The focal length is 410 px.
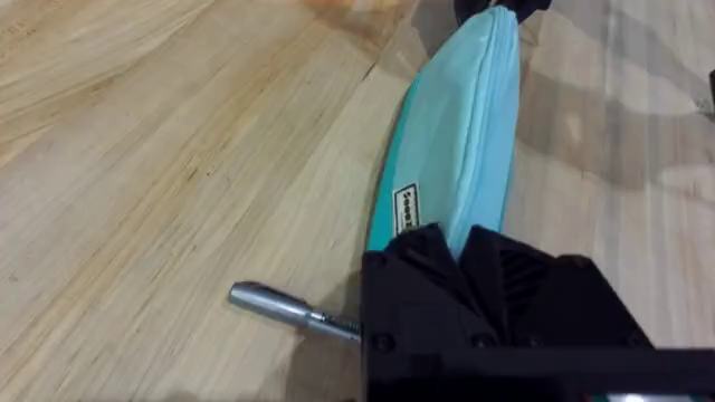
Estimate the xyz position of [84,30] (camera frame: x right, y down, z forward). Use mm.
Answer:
(-187, -121, 282)

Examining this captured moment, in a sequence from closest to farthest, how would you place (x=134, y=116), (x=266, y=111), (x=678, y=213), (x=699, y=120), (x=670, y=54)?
(x=134, y=116) → (x=266, y=111) → (x=678, y=213) → (x=699, y=120) → (x=670, y=54)

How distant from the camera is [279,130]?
290 mm

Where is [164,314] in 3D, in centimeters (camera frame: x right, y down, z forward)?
(-9.8, 5.7, 21.1)

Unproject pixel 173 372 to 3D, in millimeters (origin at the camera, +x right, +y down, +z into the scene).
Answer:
(-88, 82, 199)

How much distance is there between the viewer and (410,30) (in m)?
0.393

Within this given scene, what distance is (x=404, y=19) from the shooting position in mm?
400

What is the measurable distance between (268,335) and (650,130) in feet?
1.461

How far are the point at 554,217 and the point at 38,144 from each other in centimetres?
35.9

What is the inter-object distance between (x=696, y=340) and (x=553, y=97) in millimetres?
240

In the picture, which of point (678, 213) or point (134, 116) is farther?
point (678, 213)

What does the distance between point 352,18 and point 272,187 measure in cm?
20.2

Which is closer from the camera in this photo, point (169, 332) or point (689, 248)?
point (169, 332)

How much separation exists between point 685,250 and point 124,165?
0.445 meters

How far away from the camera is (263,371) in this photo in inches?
8.31

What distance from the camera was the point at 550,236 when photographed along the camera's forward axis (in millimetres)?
316

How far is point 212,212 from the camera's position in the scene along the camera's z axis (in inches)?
9.66

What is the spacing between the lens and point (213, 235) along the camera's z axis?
23.8 cm

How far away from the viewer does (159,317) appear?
20.9 centimetres

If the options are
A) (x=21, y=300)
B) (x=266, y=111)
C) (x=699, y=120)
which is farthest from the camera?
(x=699, y=120)

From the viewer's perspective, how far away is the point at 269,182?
0.874ft

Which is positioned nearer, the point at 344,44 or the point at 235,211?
the point at 235,211
